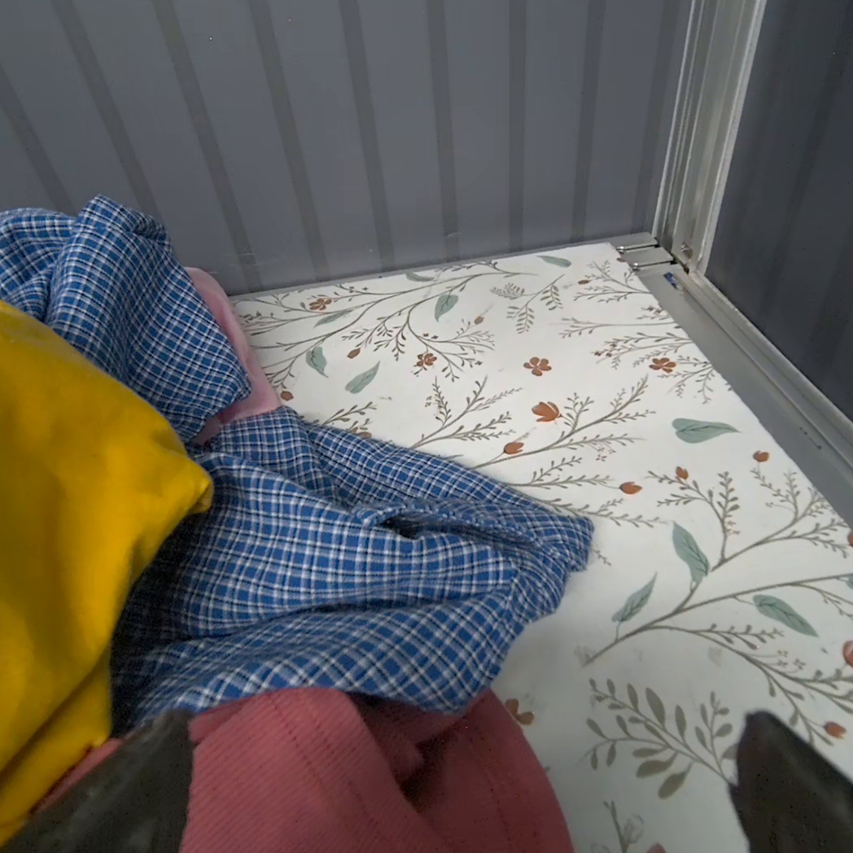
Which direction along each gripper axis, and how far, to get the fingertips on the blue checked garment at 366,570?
The fingertips will meet the blue checked garment at 366,570 after a gripper-frame move of 3.0 cm left, 2.8 cm down and 7.4 cm forward.
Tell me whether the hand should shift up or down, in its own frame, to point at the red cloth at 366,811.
To aim directly at the red cloth at 366,811, the end effector must shift, in its own frame, down.
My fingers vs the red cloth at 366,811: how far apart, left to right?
In the left-right direction, the red cloth at 366,811 is displaced from the claw by 2.5 cm left.
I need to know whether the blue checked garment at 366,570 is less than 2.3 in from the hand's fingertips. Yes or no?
no
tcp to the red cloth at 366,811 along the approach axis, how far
Ignoring sideways offset, the red cloth at 366,811 is ahead of the fingertips along the tool axis by 2.4 cm.
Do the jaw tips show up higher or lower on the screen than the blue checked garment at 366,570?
In the picture, the jaw tips appear lower than the blue checked garment at 366,570.
